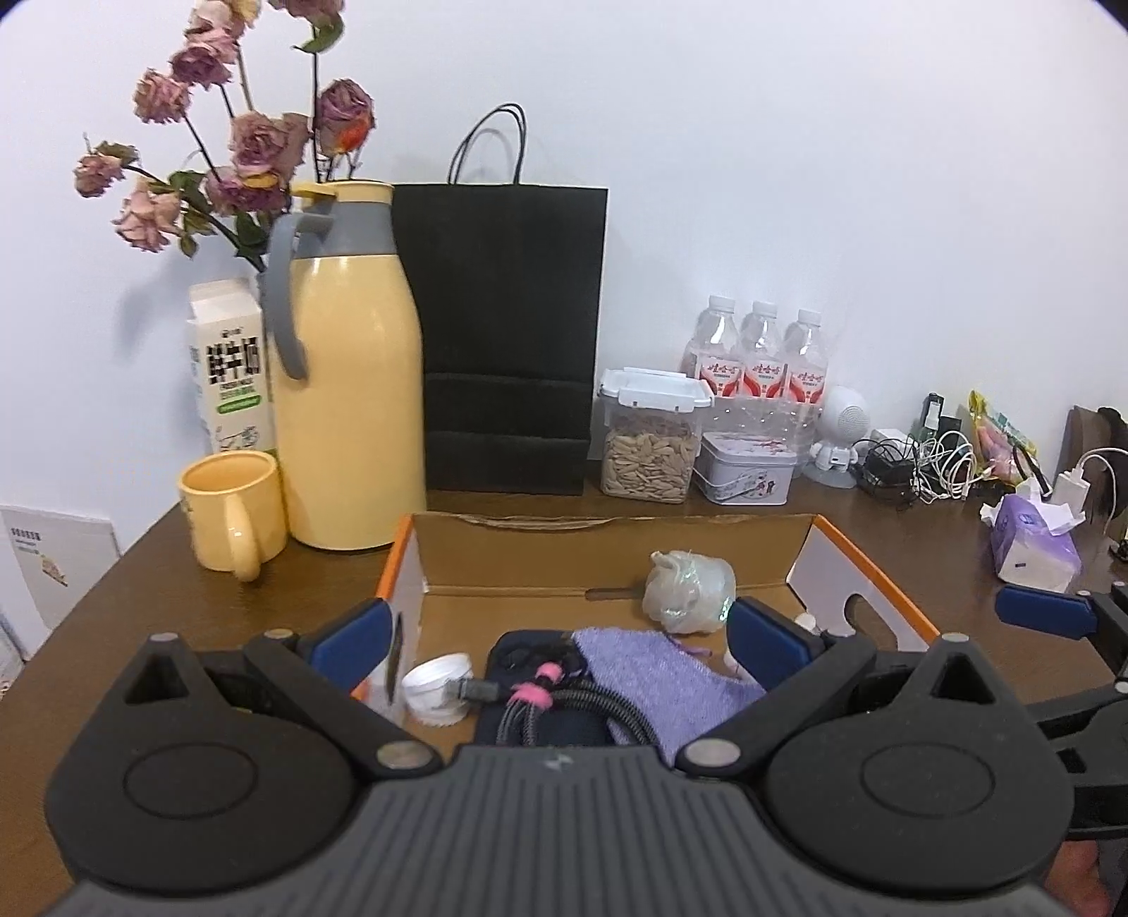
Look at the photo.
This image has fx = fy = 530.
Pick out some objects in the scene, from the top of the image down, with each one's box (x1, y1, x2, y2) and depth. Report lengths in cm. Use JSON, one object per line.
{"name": "black paper bag", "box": [393, 103, 607, 493], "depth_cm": 49.6}
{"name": "yellow thermos jug", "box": [262, 180, 425, 550], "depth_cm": 36.4}
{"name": "white milk carton", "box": [188, 279, 275, 452], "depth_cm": 43.4}
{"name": "clear water bottle", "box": [680, 296, 742, 396], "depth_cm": 61.1}
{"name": "clear water bottle", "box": [737, 301, 787, 399], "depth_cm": 62.0}
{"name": "clear water bottle", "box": [783, 310, 828, 404], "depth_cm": 61.9}
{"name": "clear plastic food container", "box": [599, 368, 713, 504], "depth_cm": 53.5}
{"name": "yellow mug", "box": [178, 450, 288, 582], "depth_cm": 34.9}
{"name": "open cardboard box", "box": [362, 513, 938, 758], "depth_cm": 38.4}
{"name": "white plastic bag", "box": [642, 550, 736, 634], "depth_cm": 33.3}
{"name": "purple cloth", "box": [573, 628, 765, 764], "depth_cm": 29.1}
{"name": "coiled black cable", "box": [496, 681, 658, 747], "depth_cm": 23.3}

